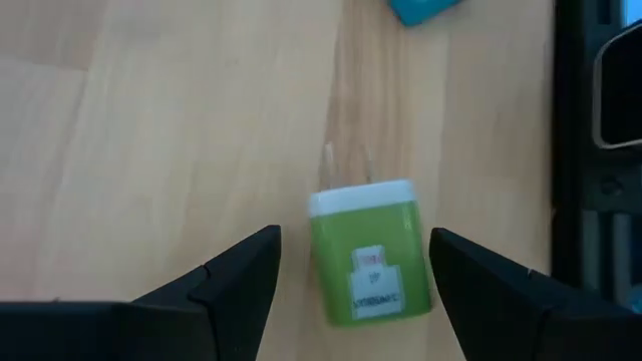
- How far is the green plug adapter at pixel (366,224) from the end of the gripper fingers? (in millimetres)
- Roughly 18mm
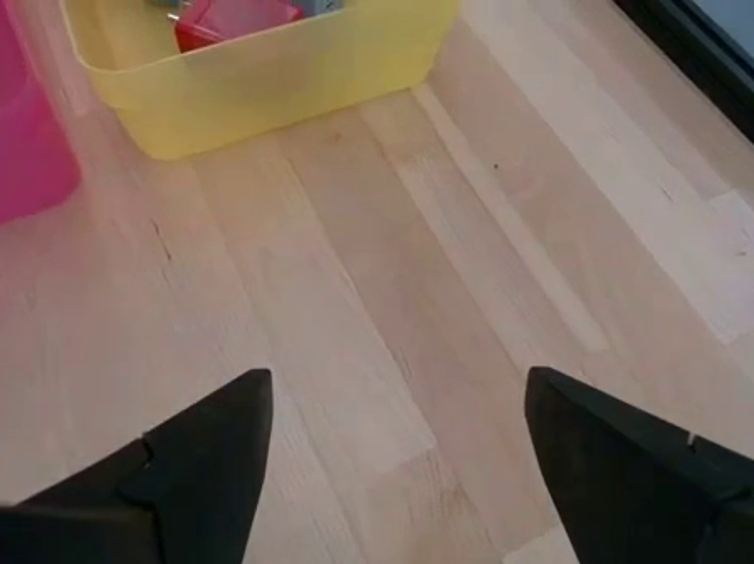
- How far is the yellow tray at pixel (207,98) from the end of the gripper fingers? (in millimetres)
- Roughly 199mm
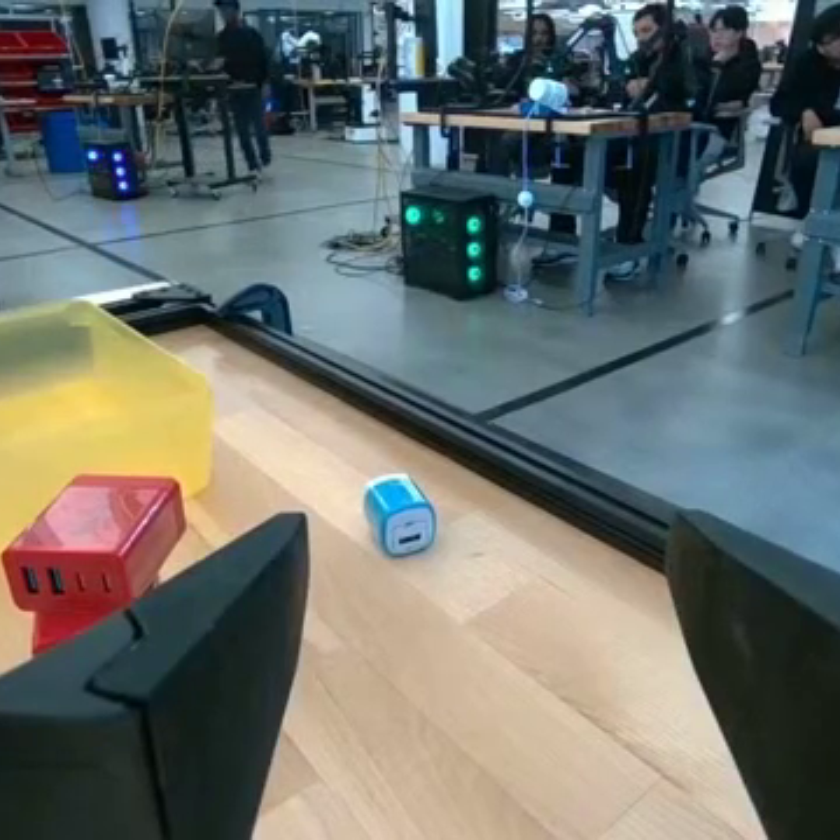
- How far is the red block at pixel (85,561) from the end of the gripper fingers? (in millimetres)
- Roughly 204mm
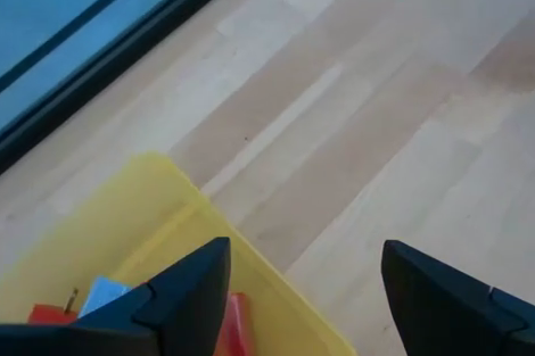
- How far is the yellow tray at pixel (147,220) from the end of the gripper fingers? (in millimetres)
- Roughly 211mm
